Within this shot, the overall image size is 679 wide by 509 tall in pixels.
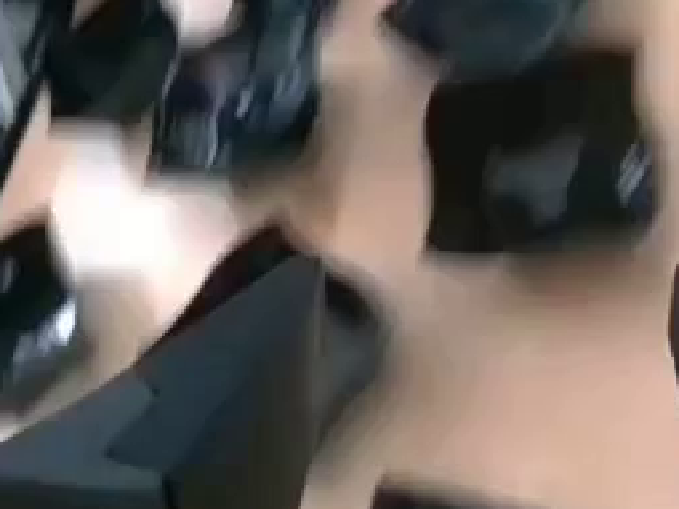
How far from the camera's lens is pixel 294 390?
9.2 centimetres

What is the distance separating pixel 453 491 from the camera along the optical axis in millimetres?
308

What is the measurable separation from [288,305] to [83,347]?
0.348 m

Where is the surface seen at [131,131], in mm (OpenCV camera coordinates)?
(-115, -69, 493)

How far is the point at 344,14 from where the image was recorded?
45.3cm

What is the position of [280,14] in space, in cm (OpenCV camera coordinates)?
(-2.7, -11.5, 40.9)

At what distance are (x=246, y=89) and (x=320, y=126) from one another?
0.137 feet

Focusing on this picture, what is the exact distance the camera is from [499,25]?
0.372 metres

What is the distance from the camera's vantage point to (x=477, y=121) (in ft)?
1.136

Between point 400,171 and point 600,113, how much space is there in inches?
3.85

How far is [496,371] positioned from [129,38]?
305 mm

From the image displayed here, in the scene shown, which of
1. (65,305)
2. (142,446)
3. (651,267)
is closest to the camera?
(142,446)

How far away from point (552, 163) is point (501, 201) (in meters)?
0.026

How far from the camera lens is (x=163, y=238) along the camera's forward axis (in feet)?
1.442

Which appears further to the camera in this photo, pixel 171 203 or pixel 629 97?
pixel 171 203

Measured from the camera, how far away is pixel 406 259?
14.34 inches

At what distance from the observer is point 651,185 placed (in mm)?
294

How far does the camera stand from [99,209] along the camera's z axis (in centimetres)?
47.5

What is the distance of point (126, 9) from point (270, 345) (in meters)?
0.460

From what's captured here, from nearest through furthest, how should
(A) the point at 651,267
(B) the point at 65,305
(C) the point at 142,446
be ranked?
(C) the point at 142,446, (A) the point at 651,267, (B) the point at 65,305

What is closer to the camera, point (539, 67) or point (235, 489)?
point (235, 489)

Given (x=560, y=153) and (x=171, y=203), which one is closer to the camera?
(x=560, y=153)

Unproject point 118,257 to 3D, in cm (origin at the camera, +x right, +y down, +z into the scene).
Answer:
(-11.0, 0.0, 45.0)
